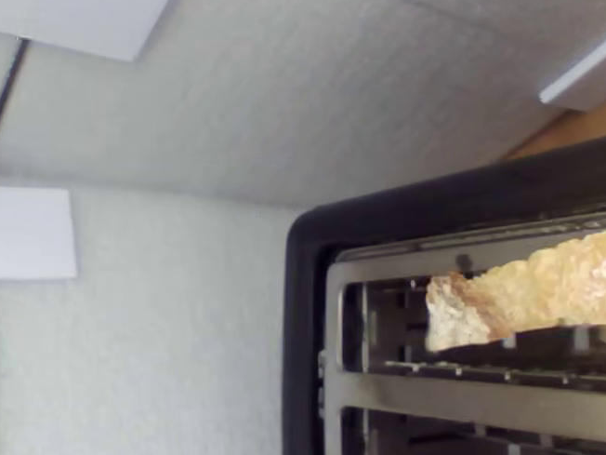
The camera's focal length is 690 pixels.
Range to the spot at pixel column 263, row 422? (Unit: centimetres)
That's 57 centimetres.
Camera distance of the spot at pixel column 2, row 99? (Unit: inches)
It's roughly 20 inches from the lens.
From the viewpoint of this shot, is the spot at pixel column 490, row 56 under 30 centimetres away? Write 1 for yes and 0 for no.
0
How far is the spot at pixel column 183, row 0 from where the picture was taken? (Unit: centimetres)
Looks like 46 centimetres.
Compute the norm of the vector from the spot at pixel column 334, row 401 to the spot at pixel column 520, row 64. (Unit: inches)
Looks like 12 inches.
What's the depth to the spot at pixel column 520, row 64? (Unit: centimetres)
58 centimetres or so.
